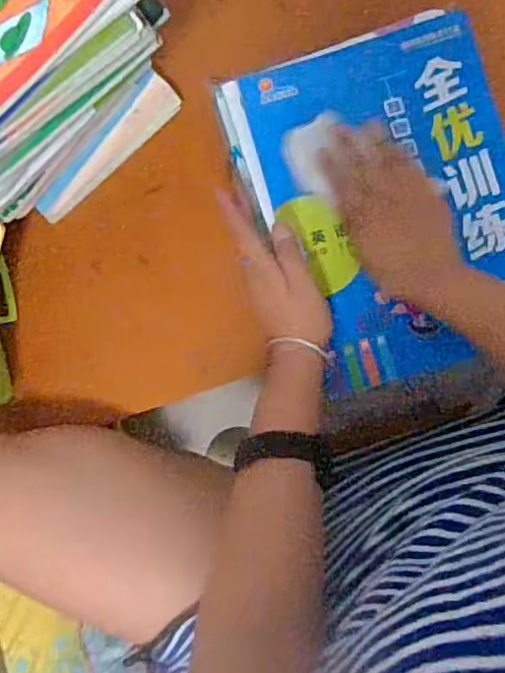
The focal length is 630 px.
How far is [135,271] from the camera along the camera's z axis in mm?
614

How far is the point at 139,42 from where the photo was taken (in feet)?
1.35

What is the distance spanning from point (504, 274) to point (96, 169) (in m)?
0.38

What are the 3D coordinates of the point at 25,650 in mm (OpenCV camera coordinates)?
(-290, 401, 883)

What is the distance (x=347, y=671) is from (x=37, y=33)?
380 millimetres

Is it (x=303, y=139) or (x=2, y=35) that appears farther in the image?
(x=303, y=139)

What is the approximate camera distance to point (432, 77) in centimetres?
52.4

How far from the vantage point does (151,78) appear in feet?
1.88

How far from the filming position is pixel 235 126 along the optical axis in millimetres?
555

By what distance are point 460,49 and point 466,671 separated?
18.64 inches

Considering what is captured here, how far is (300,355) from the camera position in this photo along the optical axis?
488 mm

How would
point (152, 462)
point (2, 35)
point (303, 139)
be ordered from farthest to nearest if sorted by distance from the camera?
point (152, 462) > point (303, 139) > point (2, 35)

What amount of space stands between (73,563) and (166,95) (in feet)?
1.41

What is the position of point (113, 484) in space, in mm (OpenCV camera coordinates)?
(-124, 130, 601)

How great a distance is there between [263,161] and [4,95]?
0.23 meters

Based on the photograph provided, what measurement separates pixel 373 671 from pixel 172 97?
1.646 feet

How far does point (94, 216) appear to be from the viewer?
0.61 m

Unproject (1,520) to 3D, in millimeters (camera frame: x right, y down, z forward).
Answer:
(-205, 148, 557)

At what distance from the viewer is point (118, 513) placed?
1.966 feet

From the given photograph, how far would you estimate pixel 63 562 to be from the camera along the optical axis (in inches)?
22.71

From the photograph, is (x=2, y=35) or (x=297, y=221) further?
(x=297, y=221)

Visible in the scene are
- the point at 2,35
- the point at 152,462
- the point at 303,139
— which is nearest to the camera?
the point at 2,35

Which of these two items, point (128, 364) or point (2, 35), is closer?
point (2, 35)
